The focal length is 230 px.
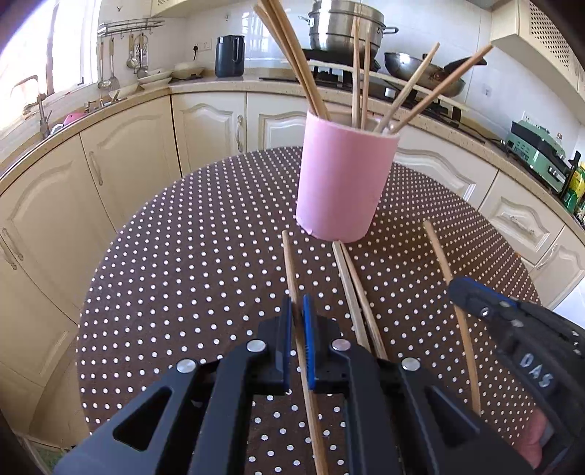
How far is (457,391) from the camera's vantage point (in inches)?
4.47

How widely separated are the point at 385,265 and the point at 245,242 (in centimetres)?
13.3

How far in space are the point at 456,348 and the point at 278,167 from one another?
0.31 meters

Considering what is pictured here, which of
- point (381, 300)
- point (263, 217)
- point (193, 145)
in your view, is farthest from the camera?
point (193, 145)

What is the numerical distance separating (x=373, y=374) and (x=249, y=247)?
160mm

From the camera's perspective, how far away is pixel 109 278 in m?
0.15

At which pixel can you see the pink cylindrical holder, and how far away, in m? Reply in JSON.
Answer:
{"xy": [346, 183], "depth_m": 0.171}

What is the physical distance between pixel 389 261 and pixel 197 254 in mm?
181

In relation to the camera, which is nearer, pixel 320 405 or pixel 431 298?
pixel 320 405

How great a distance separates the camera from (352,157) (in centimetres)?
15.4

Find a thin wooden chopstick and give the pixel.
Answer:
[298, 329]

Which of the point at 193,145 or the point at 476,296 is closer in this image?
the point at 476,296

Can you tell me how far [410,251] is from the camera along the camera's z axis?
218mm

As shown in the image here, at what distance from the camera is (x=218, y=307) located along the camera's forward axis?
0.16m

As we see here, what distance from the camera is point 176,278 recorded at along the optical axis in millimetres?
169

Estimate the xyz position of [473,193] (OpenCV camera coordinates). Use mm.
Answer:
(536, -153, 507)

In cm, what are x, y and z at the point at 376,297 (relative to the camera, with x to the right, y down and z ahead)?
(6.8, 4.4, 17.6)

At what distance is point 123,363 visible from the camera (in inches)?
4.33

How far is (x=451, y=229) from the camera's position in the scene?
10.14 inches
